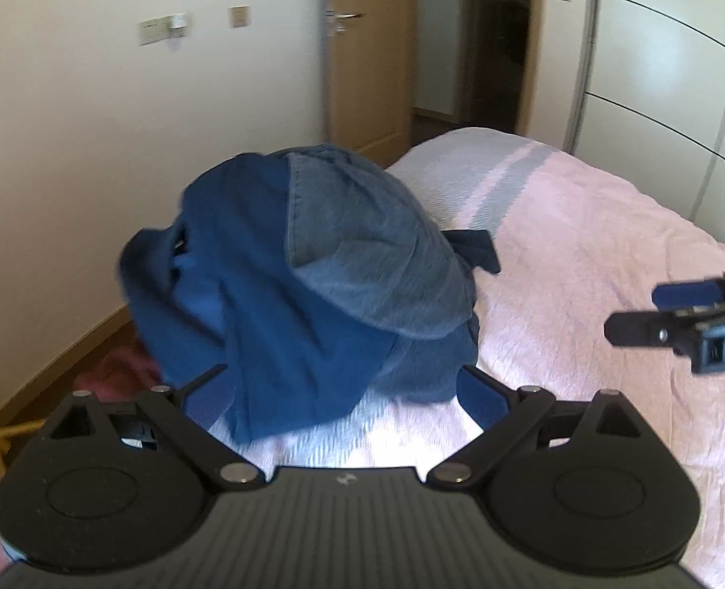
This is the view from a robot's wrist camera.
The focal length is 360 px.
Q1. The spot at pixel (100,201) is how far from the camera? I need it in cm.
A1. around 97.1 centimetres

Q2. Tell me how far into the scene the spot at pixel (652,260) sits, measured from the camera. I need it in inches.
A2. around 28.7 inches

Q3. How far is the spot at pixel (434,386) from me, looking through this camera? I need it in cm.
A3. around 44.9 centimetres

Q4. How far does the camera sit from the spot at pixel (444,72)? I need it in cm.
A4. around 283.4 centimetres

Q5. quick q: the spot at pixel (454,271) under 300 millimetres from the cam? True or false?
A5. false

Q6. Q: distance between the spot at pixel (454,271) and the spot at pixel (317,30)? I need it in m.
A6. around 1.542 metres

